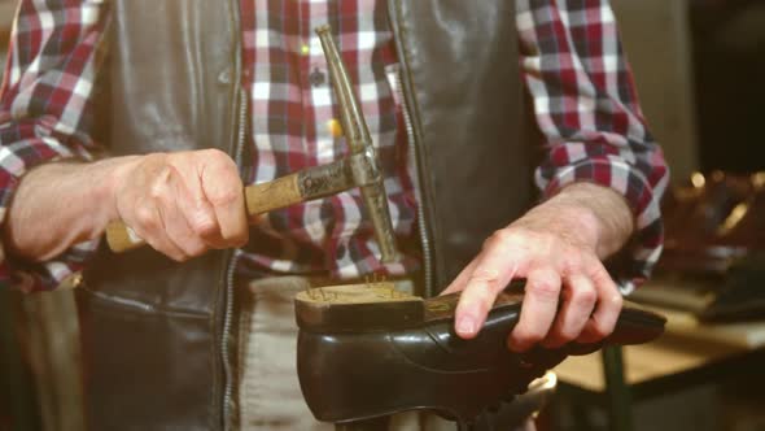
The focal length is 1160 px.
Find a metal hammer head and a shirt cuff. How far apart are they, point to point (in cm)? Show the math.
Metal hammer head: pixel (361, 148), depth ≈ 89.2 cm
Shirt cuff: pixel (634, 199), depth ≈ 110.8 cm
Gap across the image ≈ 26.0 cm
Depth gap = 110.8 − 89.2 = 21.6 cm
Total distance = √(gap across the image² + depth gap²) = √(26.0² + 21.6²) = 33.8 cm
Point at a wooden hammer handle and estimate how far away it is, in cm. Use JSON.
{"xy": [252, 200], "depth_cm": 93.7}
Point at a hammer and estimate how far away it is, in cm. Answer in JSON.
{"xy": [317, 177], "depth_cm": 90.0}
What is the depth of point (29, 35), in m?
1.098
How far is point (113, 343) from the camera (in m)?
1.094
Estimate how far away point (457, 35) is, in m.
1.093
